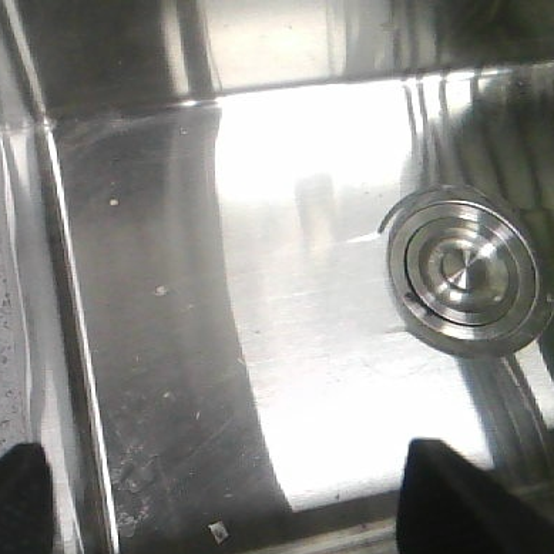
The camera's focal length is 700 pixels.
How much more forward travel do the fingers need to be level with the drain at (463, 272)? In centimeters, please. 38.4 centimeters more.
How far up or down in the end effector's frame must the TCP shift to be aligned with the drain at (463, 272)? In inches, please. Shift 3.6 inches down.
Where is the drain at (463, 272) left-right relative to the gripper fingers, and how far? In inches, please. 7.1 inches to the right, roughly.
